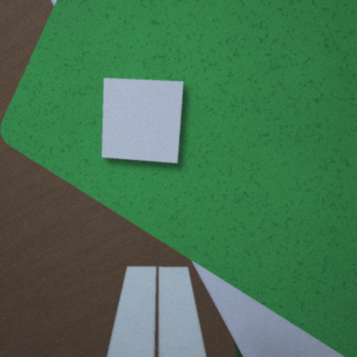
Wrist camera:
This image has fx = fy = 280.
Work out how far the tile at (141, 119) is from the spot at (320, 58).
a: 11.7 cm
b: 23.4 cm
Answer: a: 11.7 cm
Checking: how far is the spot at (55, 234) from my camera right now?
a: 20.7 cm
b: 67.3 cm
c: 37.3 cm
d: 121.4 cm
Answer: d: 121.4 cm
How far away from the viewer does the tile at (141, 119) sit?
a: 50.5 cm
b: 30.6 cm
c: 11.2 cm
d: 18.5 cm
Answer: d: 18.5 cm
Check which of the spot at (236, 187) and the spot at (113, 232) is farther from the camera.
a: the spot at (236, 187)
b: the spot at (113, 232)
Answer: b: the spot at (113, 232)
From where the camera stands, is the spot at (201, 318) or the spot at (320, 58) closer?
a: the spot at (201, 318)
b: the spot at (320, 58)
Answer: b: the spot at (320, 58)
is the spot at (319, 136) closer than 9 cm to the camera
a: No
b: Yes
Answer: a: No
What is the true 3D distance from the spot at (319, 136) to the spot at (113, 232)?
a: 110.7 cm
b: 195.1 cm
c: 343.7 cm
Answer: a: 110.7 cm
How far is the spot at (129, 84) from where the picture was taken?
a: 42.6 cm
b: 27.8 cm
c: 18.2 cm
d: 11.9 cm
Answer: c: 18.2 cm
